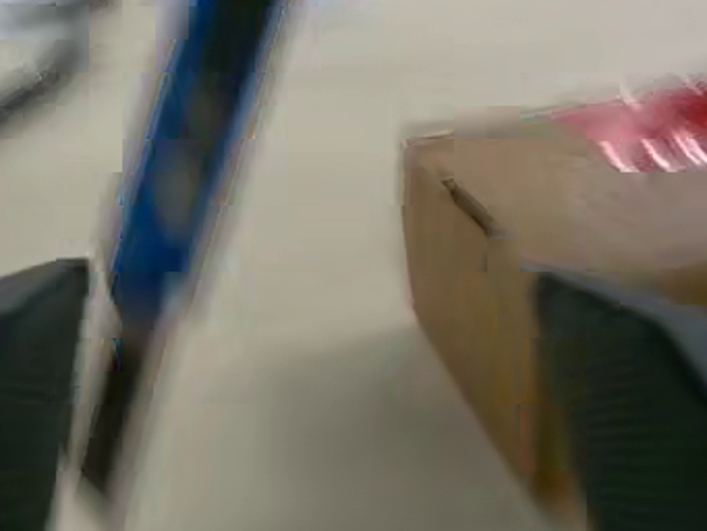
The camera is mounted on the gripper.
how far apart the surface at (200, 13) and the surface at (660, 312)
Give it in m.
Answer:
0.075
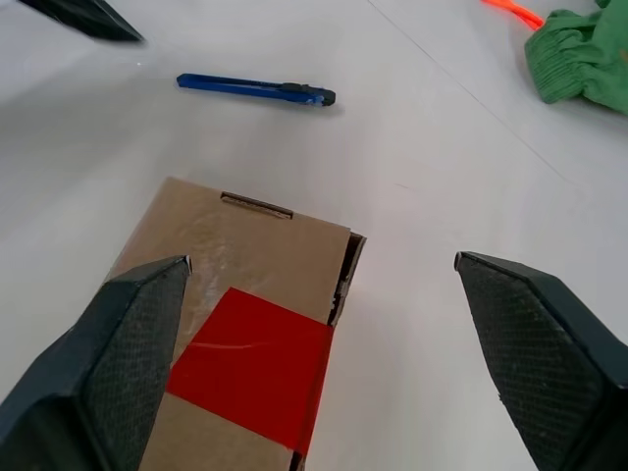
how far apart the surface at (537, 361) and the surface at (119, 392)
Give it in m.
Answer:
0.072
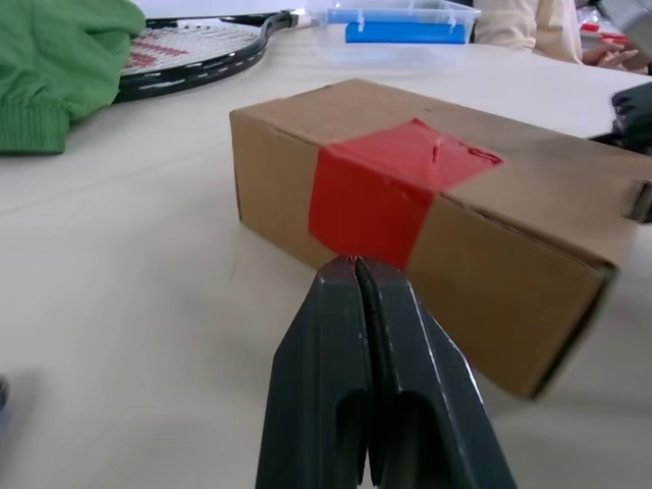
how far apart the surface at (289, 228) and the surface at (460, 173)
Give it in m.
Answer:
0.075
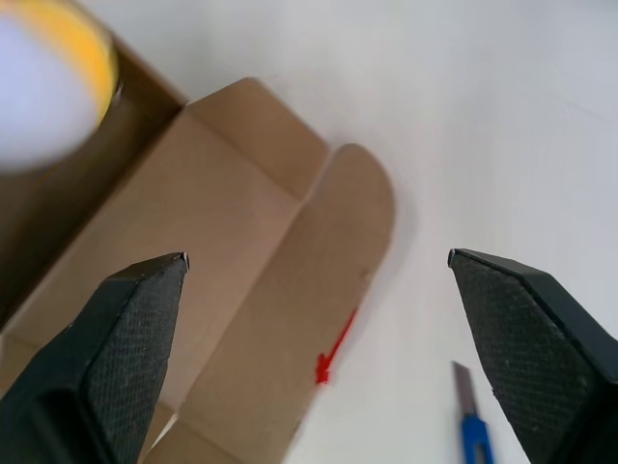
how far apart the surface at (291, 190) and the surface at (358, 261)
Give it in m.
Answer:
0.055
